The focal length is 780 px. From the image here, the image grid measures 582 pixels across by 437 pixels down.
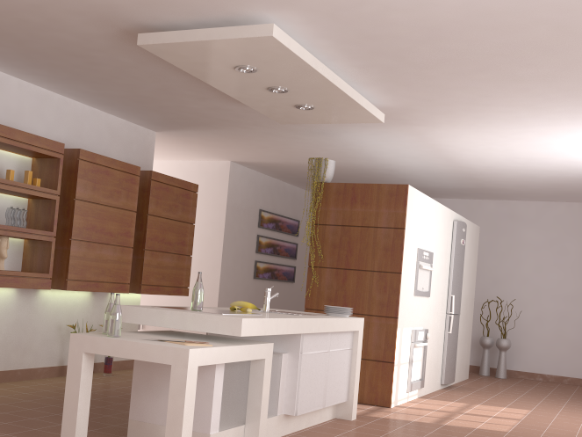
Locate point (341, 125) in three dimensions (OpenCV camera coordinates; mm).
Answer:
(453, -845, 7170)

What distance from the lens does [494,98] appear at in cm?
582

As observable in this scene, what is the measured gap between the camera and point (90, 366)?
13.4 feet

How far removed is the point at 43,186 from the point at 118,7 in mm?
2332

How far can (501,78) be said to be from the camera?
5.32 m

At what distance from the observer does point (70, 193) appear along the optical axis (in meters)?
6.51

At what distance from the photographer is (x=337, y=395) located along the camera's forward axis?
228 inches

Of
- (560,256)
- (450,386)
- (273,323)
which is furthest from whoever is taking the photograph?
(560,256)

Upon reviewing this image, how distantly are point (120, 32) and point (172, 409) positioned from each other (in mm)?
2462

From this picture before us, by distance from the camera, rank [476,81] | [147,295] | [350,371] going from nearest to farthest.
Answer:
[476,81]
[350,371]
[147,295]

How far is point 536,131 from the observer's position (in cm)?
681

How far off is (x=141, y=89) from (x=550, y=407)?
5.15m

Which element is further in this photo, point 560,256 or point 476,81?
point 560,256

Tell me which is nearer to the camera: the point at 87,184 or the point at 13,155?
the point at 13,155

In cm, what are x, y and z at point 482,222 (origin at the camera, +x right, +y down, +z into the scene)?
(277, 6, 1145)

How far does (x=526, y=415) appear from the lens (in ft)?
23.7

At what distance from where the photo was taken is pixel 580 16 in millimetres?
4110

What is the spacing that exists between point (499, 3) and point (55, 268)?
4195mm

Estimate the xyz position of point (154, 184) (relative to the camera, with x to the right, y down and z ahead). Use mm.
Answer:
(-1330, -334, 7576)

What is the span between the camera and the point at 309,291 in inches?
288

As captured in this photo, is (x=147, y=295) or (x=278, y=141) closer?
(x=278, y=141)

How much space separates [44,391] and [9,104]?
7.63ft

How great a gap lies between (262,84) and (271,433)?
7.70ft
